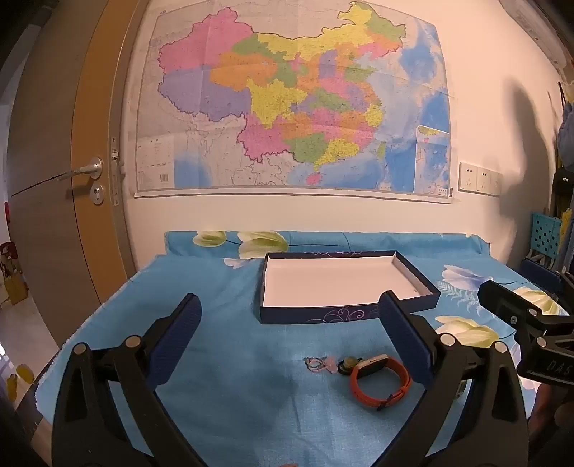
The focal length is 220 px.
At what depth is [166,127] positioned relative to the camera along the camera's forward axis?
1.532ft

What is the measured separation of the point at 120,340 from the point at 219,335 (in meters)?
0.15

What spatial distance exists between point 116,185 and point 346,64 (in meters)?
0.64

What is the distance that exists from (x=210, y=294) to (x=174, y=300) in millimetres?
63

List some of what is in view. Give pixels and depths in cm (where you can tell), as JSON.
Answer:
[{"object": "wooden door", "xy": [61, 180]}, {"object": "orange smartwatch", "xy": [379, 381], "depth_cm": 19.0}, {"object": "open dark-blue box", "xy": [309, 316], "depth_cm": 29.1}, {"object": "small pink trinket", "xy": [319, 364], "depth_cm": 22.3}]

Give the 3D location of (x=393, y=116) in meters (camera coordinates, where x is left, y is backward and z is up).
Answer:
(-0.265, -0.461, 0.290)

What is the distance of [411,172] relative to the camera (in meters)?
0.51

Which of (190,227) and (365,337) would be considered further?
(190,227)

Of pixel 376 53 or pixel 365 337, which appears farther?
pixel 376 53

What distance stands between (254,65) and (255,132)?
0.589 feet

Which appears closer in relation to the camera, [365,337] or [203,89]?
[365,337]

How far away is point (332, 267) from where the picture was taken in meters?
0.45

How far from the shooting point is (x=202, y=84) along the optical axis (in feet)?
1.43

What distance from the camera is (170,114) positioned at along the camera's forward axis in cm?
45.7

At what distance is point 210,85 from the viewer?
1.438 feet

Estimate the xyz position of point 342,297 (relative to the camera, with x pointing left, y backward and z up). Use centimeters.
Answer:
(-9.1, -35.3, -11.2)

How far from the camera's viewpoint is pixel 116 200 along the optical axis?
1.335ft

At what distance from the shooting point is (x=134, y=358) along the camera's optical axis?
5.1cm
